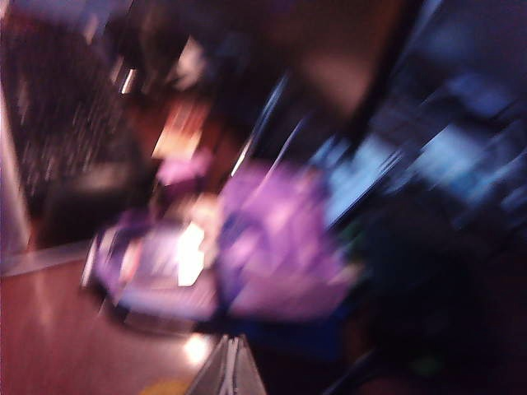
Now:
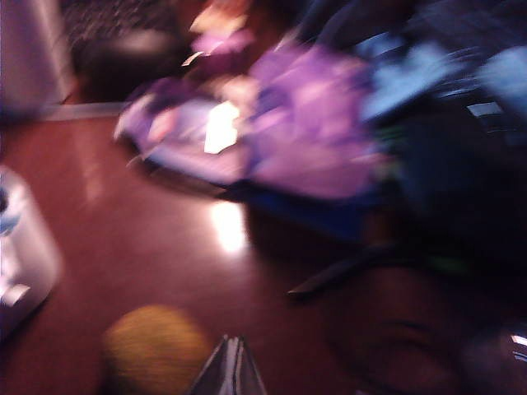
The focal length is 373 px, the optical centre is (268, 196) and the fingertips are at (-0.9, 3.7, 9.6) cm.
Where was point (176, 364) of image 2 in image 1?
out of view
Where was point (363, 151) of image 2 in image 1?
[336, 267]
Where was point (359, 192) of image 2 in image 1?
[336, 309]
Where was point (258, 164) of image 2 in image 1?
[238, 295]
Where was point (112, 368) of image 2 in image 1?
out of view
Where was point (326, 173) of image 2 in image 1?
[305, 297]
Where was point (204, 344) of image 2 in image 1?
out of view
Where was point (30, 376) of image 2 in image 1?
out of view
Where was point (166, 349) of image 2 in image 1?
out of view
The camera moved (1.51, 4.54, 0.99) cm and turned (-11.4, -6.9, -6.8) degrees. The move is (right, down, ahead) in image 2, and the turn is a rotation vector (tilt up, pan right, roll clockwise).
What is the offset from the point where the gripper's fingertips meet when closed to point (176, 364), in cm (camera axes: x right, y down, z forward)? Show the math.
Same point in image 1: out of view, so can't triangulate
Depth ≈ 20.7 cm
Right of the camera ≈ -5.0 cm
Down from the camera ≈ 9.2 cm
From the fingertips = (right, down, depth) - fingertips = (-5.0, 9.2, 20.7) - (-0.9, 3.7, 9.6) = (-4.1, 5.5, 11.1) cm
Between the fingers? no
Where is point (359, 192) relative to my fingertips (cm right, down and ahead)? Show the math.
Same point in image 1: (336, 309)
Lens distortion: small
With the camera's turn undone = (336, 309) rotated by (11.4, 6.9, 6.8) degrees = (370, 243)
Disparity in y = 243 - 192 = 51 px
Pixels from centre = 243 - 196 = 47 px
Depth = (focal length * move down - pixels from centre * move ahead) / disparity = (373 * 4.54 - 47 * 0.99) / 51 = (1693.42 - 46.53) / 51 = 1646.89 / 51 = 32.3 cm
Right of the camera = (x - centre x) * depth / focal length = (359 - 268) * 32.3 / 373 = 7.9 cm
Down from the camera = (y - centre y) * depth / focal length = (192 - 196) * 32.3 / 373 = -0.3 cm
From the fingertips = (right, down, depth) - fingertips = (7.9, -0.3, 32.3) - (-0.9, 3.7, 9.6) = (8.8, -4.0, 22.7) cm
Between the fingers? no
